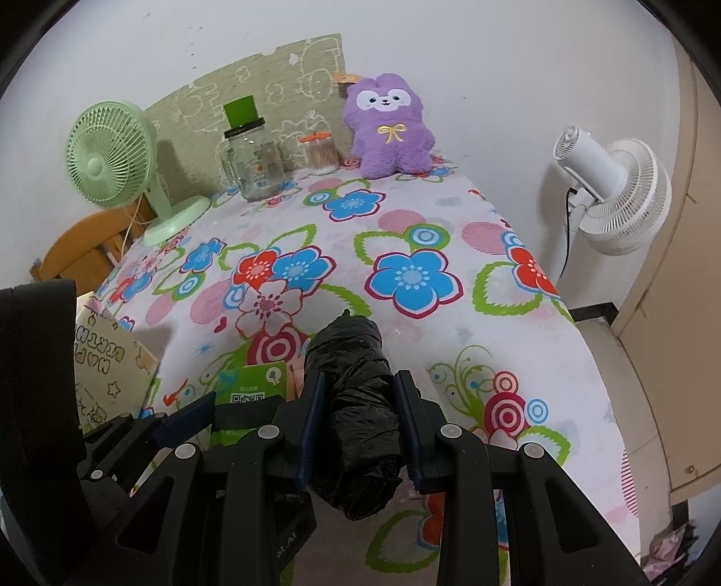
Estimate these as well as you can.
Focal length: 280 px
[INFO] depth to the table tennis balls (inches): not in the image
